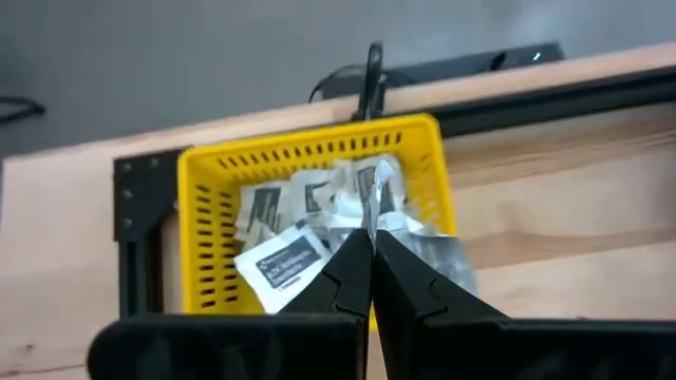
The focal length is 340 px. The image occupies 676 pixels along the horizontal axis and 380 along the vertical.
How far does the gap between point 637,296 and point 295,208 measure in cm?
22.6

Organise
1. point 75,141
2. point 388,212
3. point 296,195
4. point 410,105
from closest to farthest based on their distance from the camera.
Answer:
point 388,212 < point 296,195 < point 410,105 < point 75,141

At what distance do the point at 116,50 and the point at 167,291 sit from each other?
4.722 feet

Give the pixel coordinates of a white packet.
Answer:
(372,195)

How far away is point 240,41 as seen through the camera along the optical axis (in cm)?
126.2

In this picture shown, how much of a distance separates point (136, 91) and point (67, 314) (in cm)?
123.6

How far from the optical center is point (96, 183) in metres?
0.26

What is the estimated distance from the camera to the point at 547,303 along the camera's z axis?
22.0cm

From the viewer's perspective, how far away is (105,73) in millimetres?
1281

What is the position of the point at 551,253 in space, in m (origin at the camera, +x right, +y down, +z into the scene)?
(0.141, 0.041, 0.226)

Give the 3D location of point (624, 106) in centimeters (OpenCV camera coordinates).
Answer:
(20.1, -6.1, 23.9)

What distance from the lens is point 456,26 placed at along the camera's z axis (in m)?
1.20

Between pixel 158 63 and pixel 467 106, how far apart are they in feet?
4.45

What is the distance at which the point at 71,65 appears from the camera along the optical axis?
1.30 metres

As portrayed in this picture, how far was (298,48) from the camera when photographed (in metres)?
1.23

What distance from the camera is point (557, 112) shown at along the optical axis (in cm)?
23.7

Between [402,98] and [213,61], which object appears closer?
[402,98]

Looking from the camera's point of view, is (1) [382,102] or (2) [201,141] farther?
(2) [201,141]
